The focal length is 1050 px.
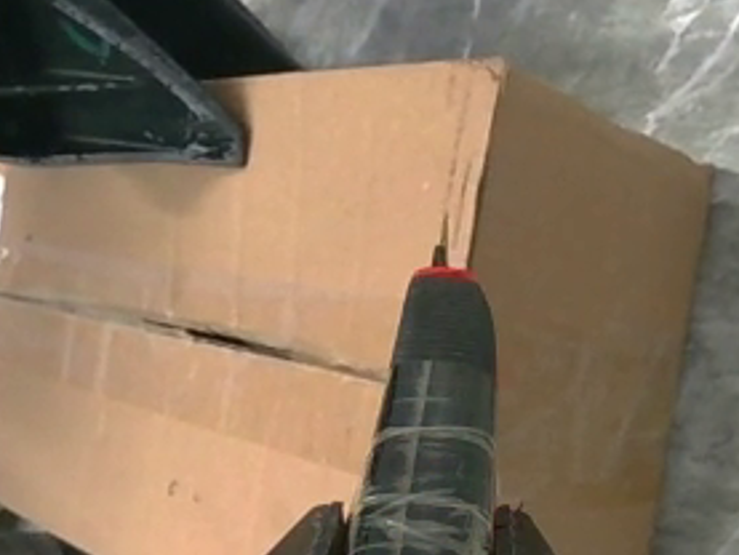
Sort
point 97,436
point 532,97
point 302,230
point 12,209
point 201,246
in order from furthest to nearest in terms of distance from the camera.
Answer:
1. point 12,209
2. point 97,436
3. point 201,246
4. point 302,230
5. point 532,97

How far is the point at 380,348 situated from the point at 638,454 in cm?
9.1

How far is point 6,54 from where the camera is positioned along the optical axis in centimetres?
33.6

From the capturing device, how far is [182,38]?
0.372 meters

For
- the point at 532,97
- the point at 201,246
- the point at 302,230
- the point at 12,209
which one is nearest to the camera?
the point at 532,97

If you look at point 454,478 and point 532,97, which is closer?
point 454,478

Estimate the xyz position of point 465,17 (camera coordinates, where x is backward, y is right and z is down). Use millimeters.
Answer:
(-413, 37, -98)

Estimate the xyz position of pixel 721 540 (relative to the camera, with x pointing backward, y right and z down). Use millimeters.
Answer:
(-298, 105, 78)

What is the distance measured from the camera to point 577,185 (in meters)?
0.273

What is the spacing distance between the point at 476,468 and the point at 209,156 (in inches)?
8.28

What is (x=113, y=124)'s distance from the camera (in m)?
0.338

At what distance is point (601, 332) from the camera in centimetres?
28.5

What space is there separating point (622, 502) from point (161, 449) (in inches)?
5.75

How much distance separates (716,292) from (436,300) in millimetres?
166

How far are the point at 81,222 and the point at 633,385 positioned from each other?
8.34 inches

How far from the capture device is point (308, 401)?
0.286 meters

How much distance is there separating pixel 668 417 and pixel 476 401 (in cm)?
17.9

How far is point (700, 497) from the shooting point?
0.306 metres

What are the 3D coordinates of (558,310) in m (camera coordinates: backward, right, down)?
(-0.271, 0.049, 0.009)

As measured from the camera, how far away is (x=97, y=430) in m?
0.369

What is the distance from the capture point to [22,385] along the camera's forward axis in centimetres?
41.1

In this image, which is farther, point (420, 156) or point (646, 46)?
point (646, 46)

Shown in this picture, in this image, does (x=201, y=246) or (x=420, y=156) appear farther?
(x=201, y=246)
